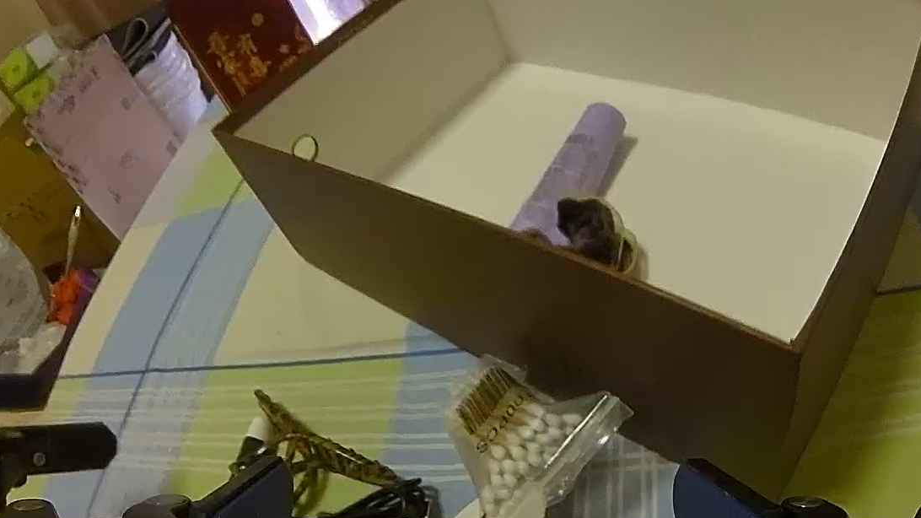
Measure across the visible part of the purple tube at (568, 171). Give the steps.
Real size: about 3.1 cm
Edges: (551, 161), (597, 188)
Apparent size = sqrt((597 - 551)^2 + (188 - 161)^2) = 53 px
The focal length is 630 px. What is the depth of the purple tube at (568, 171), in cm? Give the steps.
Distance = focal length * real size / apparent size = 630 * 3.1 / 53 = 36.8 cm
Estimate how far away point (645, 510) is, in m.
0.245
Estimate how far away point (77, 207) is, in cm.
102.4
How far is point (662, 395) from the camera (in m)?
0.210
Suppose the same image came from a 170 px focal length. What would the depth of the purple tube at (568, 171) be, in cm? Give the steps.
Distance = focal length * real size / apparent size = 170 * 3.1 / 53 = 9.9 cm
